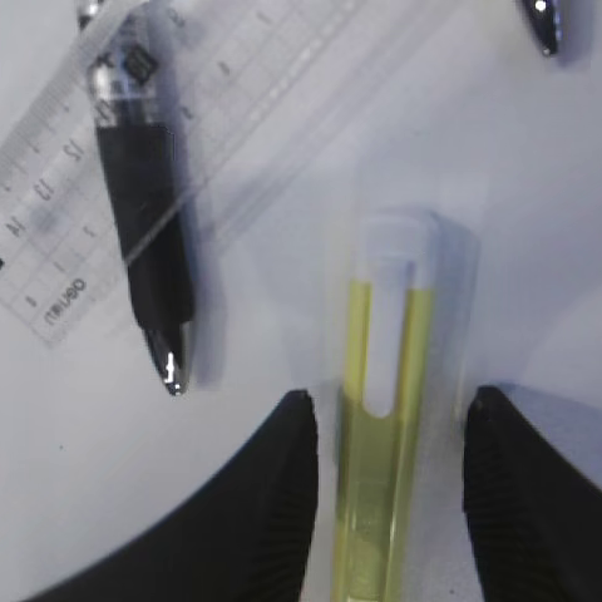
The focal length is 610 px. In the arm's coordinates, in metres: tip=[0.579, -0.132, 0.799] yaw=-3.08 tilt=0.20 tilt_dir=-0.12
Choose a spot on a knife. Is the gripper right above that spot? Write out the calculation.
Knife: at (388, 337)
Going straight down, the gripper lands at: (386, 405)
Offset right in the image: about 0.001 m
Offset up in the image: about 0.018 m
Image right, in the arm's axes = (cos(yaw), sin(yaw)) = (cos(-3.08), sin(-3.08)) = (-0.998, -0.062)
Image up, in the arm's axes = (-sin(yaw), cos(yaw)) = (0.062, -0.998)
Move = offset right * image right + offset up * image up = 0.001 * (-0.998, -0.062) + 0.018 * (0.062, -0.998) = (0.000, -0.018) m
Target = tip + move = (0.579, -0.132) + (0.000, -0.018) = (0.579, -0.150) m
Length of the move = sqrt(0.000^2 + (-0.018)^2) = 0.018 m
Lined up (within 0.02 m)? 0.018 < 0.02, so yes
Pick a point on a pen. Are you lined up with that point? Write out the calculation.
Pen: at (144, 226)
Going straight down, the gripper lands at: (386, 405)
Offset right in the image: about -0.045 m
Offset up in the image: about 0.034 m
Image right, in the arm's axes = (cos(yaw), sin(yaw)) = (cos(-3.08), sin(-3.08)) = (-0.998, -0.062)
Image up, in the arm's axes = (-sin(yaw), cos(yaw)) = (0.062, -0.998)
Move = offset right * image right + offset up * image up = -0.045 * (-0.998, -0.062) + 0.034 * (0.062, -0.998) = (0.047, -0.031) m
Target = tip + move = (0.579, -0.132) + (0.047, -0.031) = (0.626, -0.163) m
Length of the move = sqrt(0.047^2 + (-0.031)^2) = 0.056 m
Lined up (within 0.02 m)? 0.056 >= 0.02, so no
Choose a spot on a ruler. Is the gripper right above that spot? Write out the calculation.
Ruler: at (227, 112)
Going straight down, the gripper lands at: (386, 405)
Offset right in the image: about -0.030 m
Offset up in the image: about 0.055 m
Image right, in the arm's axes = (cos(yaw), sin(yaw)) = (cos(-3.08), sin(-3.08)) = (-0.998, -0.062)
Image up, in the arm's axes = (-sin(yaw), cos(yaw)) = (0.062, -0.998)
Move = offset right * image right + offset up * image up = -0.030 * (-0.998, -0.062) + 0.055 * (0.062, -0.998) = (0.033, -0.053) m
Target = tip + move = (0.579, -0.132) + (0.033, -0.053) = (0.612, -0.185) m
Length of the move = sqrt(0.033^2 + (-0.053)^2) = 0.062 m
Lined up (within 0.02 m)? 0.062 >= 0.02, so no
